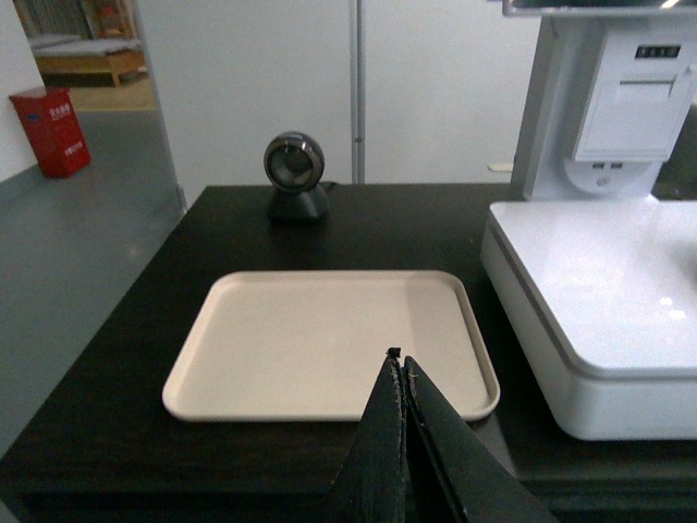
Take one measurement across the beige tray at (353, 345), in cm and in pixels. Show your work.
True size ~ 30.1 cm
Edge pixels: (184, 345), (484, 345)
Apparent size = 484 - 184 = 300 px
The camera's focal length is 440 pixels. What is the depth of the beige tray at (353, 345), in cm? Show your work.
Depth = focal length * true size / apparent size = 440 * 30.1 / 300 = 44.1 cm
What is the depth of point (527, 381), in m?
0.41
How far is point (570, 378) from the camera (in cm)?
33.2
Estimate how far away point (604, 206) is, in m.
0.53
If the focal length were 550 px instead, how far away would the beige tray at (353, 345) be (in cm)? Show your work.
Depth = focal length * true size / apparent size = 550 * 30.1 / 300 = 55.2 cm
